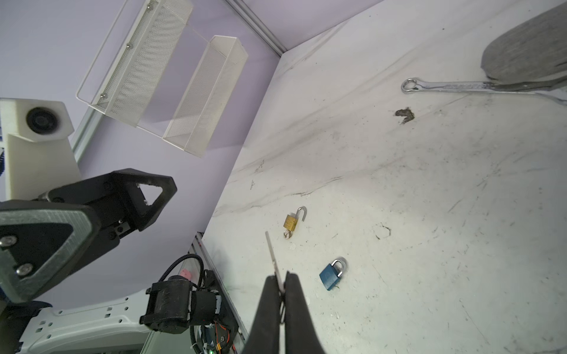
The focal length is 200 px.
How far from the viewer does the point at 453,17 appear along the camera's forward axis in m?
0.302

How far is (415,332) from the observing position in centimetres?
20.7

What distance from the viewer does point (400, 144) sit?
292mm

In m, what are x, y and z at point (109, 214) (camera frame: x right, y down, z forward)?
(-0.176, 0.042, 0.206)

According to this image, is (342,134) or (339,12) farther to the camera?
(339,12)

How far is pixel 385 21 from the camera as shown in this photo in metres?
0.408

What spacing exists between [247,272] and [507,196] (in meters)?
0.431

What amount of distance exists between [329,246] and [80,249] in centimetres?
28.8

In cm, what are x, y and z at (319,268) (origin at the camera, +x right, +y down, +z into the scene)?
(6.2, 14.5, 31.6)

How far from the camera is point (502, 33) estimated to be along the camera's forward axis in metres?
0.247

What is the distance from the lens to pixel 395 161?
288 mm

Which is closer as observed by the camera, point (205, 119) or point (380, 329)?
point (380, 329)

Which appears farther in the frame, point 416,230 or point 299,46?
point 299,46

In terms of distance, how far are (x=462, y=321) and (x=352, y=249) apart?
4.89 inches

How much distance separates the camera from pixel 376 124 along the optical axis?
33.5cm

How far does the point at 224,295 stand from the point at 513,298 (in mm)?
470

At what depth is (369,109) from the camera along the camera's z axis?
1.173 feet
